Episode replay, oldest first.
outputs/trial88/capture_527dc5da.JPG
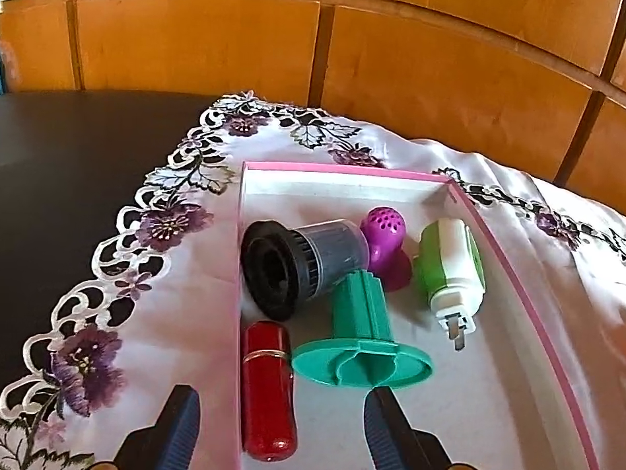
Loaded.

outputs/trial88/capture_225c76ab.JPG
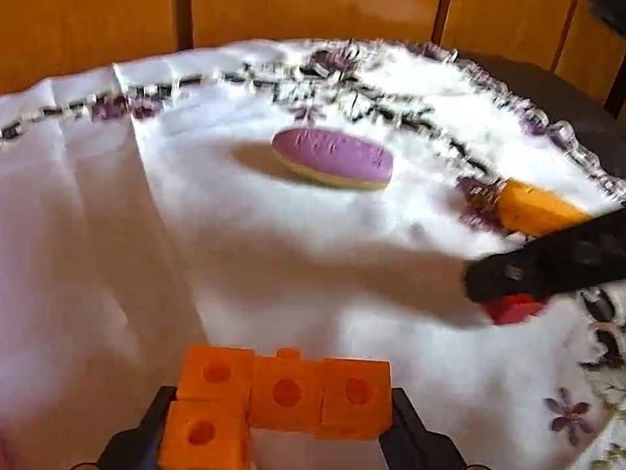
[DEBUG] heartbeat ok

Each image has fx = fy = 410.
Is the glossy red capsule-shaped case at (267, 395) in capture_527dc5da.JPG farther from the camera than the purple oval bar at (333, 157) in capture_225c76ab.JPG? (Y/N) N
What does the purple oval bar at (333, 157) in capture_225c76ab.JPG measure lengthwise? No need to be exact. 72 mm
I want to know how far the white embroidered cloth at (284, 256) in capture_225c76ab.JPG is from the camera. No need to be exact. 196 mm
